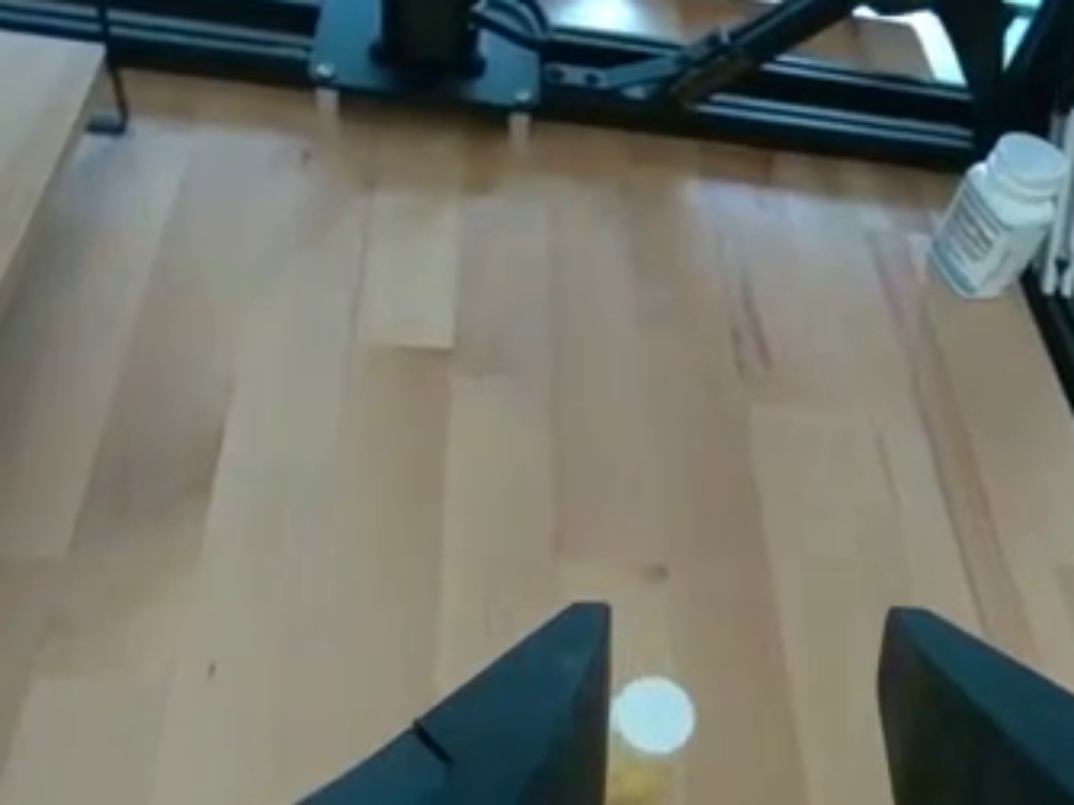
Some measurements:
How wide should I open the fingers to get around the white cap at (x=652, y=707)?
A. 2.7 cm
B. 6.0 cm
=> A.
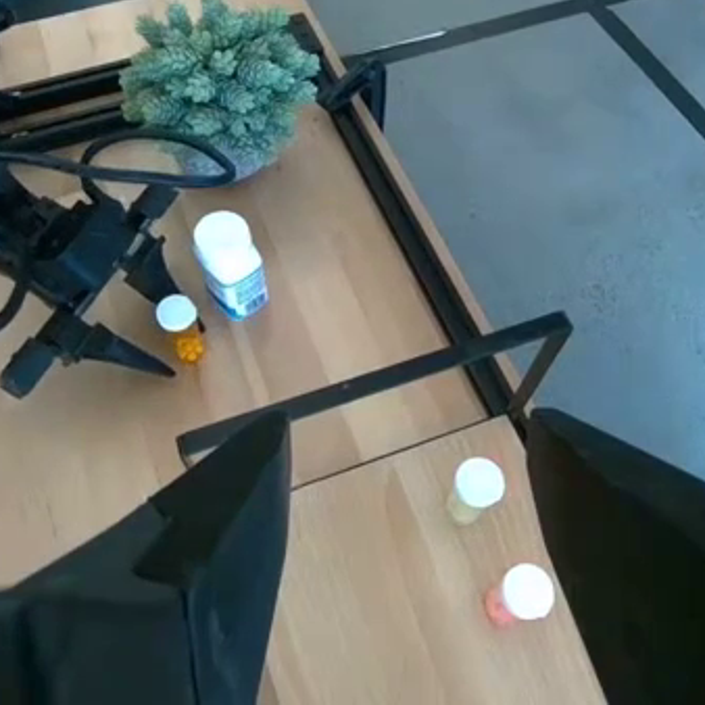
How wide should I open the fingers to get around the white bottle at (x=224, y=247)?
A. 4.1 cm
B. 6.0 cm
=> A.
